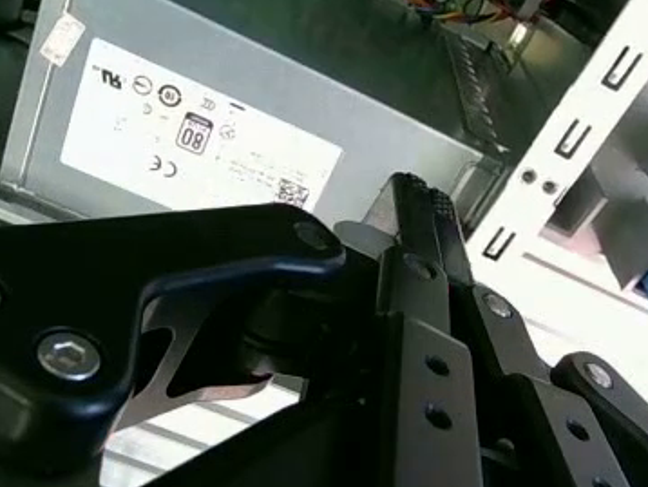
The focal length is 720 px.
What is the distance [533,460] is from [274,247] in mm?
48

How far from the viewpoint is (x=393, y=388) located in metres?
0.085

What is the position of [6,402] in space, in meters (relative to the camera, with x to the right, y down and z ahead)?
(-0.030, 0.015, 0.070)

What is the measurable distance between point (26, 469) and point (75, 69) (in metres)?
0.160

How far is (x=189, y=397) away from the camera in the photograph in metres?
0.105

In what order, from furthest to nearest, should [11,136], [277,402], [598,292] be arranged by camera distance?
[277,402], [598,292], [11,136]

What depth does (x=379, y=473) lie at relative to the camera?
7.1 cm

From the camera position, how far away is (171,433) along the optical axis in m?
0.499

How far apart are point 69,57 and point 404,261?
0.438 ft

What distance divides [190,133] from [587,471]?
162 millimetres

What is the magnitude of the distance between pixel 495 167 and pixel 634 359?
0.945 ft

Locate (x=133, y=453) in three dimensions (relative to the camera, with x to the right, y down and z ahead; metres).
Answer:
(-0.137, 0.151, 0.517)

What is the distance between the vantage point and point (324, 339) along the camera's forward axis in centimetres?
11.4

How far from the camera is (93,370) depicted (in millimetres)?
75

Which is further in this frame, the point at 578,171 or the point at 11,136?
the point at 11,136

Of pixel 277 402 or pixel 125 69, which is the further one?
pixel 277 402

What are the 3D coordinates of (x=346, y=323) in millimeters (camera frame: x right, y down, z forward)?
(4, 13, 114)

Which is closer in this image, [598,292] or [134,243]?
[134,243]

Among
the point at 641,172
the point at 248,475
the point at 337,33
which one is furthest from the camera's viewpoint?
the point at 641,172

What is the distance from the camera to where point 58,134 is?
0.723ft

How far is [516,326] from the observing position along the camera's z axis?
0.121 m

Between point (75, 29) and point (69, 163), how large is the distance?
0.137 feet

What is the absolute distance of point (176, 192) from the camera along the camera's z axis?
22.7cm
